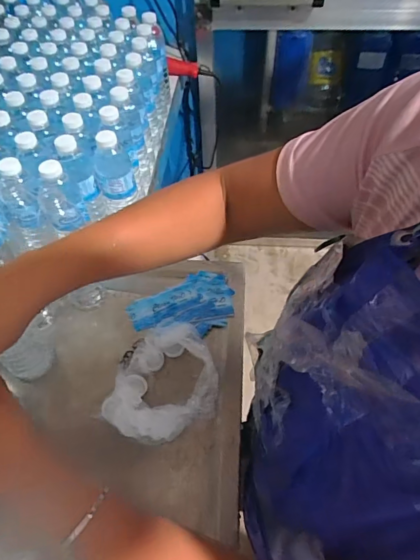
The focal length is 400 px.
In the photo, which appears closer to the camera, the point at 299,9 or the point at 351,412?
the point at 351,412

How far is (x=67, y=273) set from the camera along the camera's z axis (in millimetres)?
342

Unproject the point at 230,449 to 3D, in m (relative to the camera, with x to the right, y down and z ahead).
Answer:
(0.026, 0.214, 0.507)

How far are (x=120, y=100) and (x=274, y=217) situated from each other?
42.9cm

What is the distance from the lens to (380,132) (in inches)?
11.16

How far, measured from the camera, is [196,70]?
43.61 inches

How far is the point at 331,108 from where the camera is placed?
8.143ft

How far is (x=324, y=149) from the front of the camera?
32.7 centimetres

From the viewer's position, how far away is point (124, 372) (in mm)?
549

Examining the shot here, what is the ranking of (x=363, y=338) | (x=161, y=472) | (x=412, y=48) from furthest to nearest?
1. (x=412, y=48)
2. (x=161, y=472)
3. (x=363, y=338)

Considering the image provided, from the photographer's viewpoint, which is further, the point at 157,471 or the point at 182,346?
the point at 182,346

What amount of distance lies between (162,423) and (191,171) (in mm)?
1271

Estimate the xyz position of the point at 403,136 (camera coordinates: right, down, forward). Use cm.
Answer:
(13.1, -9.7, 27.1)

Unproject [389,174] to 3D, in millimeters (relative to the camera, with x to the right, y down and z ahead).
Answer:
(128, -75, 285)

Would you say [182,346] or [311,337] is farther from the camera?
[182,346]

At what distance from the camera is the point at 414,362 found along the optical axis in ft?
0.709

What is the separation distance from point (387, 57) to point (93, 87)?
1959 mm

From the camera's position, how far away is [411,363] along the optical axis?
21.7 centimetres

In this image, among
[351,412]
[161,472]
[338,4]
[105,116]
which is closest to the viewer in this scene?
[351,412]

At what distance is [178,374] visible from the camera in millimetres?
574

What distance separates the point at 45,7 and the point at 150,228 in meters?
0.857

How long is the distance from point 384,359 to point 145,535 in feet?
0.746

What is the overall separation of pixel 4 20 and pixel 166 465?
978mm
